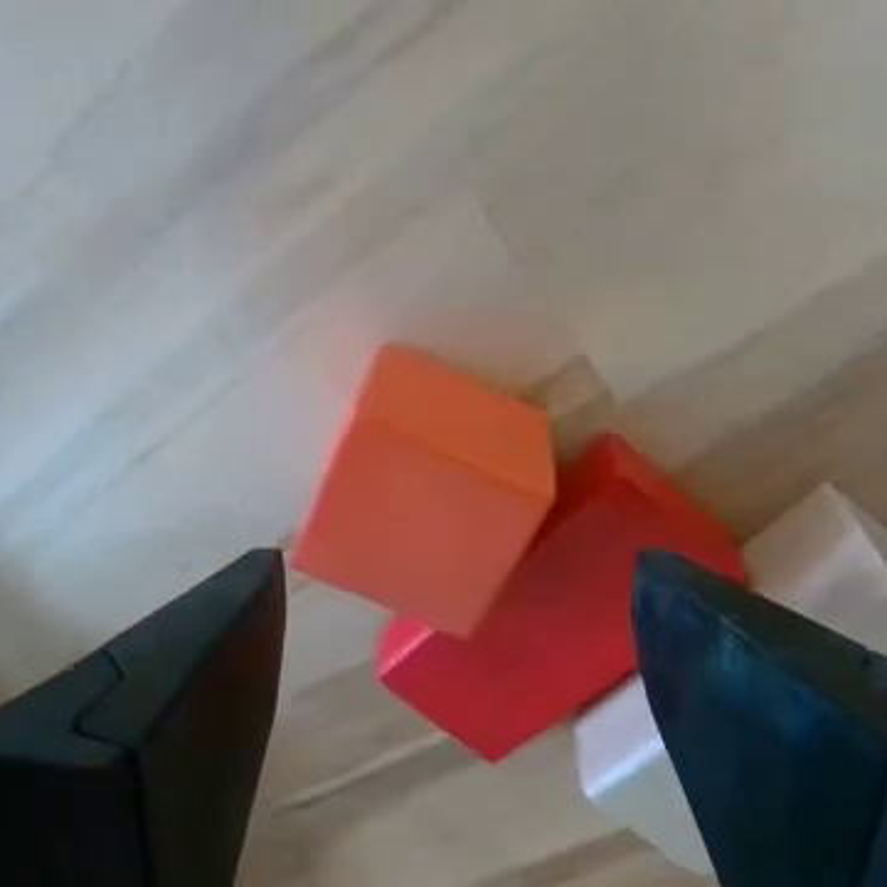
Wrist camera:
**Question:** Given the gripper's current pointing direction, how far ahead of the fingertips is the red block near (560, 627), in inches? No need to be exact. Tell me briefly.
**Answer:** 1 inch ahead.

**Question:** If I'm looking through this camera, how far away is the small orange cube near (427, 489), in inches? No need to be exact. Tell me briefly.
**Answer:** The camera is 5 inches from the small orange cube near (427, 489).

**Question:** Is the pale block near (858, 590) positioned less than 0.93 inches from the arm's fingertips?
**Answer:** no

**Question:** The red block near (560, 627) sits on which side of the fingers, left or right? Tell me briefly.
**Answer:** Should be right.

